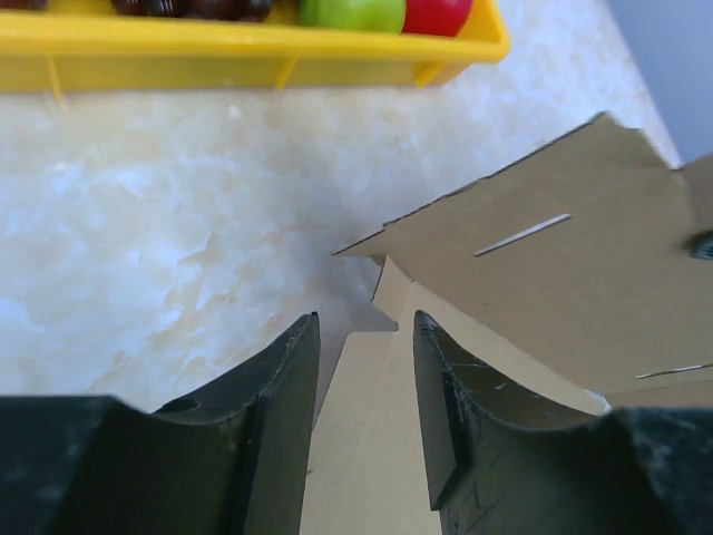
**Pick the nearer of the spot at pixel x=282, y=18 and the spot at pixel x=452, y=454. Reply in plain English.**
Closer: the spot at pixel x=452, y=454

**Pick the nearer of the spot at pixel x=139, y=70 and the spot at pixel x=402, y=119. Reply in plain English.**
Closer: the spot at pixel x=139, y=70

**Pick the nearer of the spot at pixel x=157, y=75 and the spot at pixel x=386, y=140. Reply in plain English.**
Closer: the spot at pixel x=157, y=75

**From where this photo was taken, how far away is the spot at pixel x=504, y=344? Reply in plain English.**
It's roughly 30.5cm from the lens.

